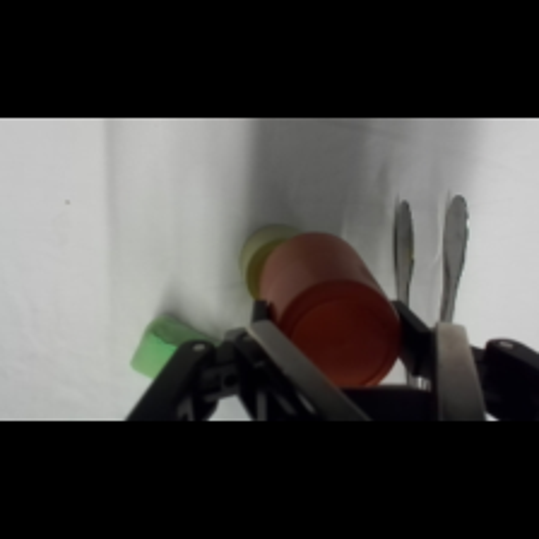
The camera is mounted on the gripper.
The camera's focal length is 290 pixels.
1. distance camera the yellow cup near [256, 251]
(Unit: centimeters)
About 23.6 cm.
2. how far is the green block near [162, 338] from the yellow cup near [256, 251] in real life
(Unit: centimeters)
About 10.4 cm.
